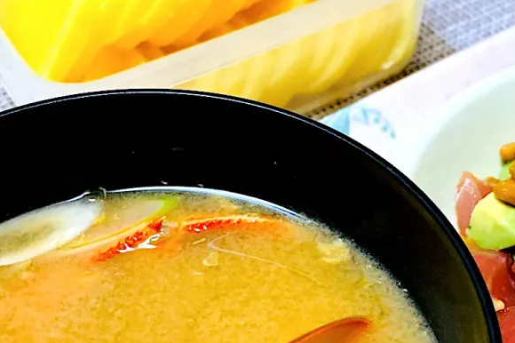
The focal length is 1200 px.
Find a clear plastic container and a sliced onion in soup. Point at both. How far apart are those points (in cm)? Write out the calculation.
Clear plastic container: pixel (264, 47), depth ~ 35.2 cm
Sliced onion in soup: pixel (120, 222), depth ~ 29.9 cm
Difference across the image ~ 6.3 cm
Depth difference = 35.2 - 29.9 = 5.3 cm
Distance = sqrt(difference across the image**2 + depth difference**2) = sqrt(6.3**2 + 5.3**2) = 8.2 cm
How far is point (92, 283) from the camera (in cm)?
28.8
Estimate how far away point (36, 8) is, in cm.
34.8
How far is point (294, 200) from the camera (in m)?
0.299
